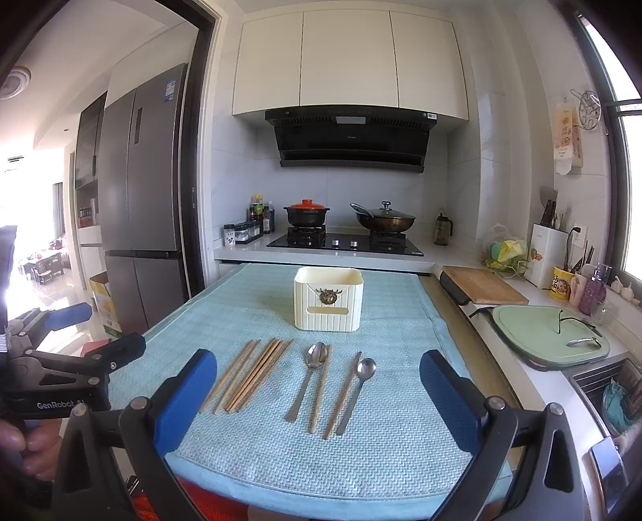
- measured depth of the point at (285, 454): 0.271 m.
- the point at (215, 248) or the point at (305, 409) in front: The point at (305, 409).
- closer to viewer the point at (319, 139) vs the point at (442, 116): The point at (442, 116).
